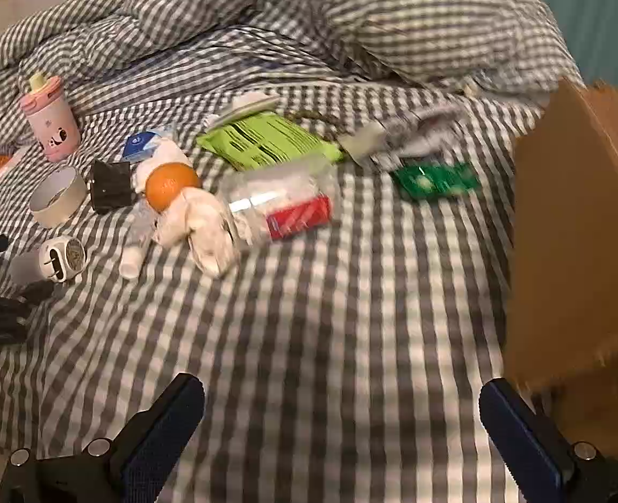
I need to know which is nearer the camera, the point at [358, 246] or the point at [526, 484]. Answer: The point at [526, 484] is nearer.
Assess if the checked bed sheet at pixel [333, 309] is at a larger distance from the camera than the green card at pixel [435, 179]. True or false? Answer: False.
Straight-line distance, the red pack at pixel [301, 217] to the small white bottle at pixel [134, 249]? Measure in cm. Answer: About 15.0 cm.
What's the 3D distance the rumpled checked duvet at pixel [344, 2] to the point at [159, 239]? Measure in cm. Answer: 39.6 cm or so.
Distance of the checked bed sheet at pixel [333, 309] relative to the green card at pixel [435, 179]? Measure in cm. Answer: Approximately 15.5 cm.
